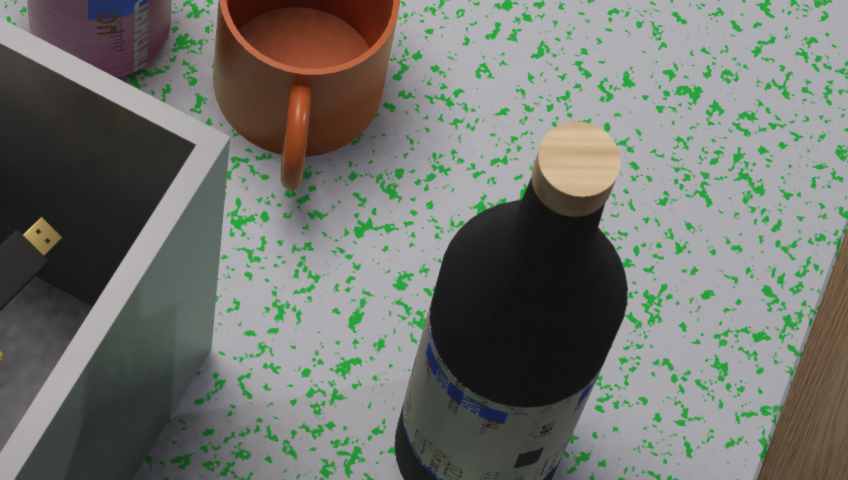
How much distance separates the camera from the spot at [568, 194]? 0.951 metres
Is the bottle at [518, 323] further away from the camera than the mug at [295, 94]? Answer yes or no. no
Report the depth value at the plug at [24, 258]. 1.079 metres
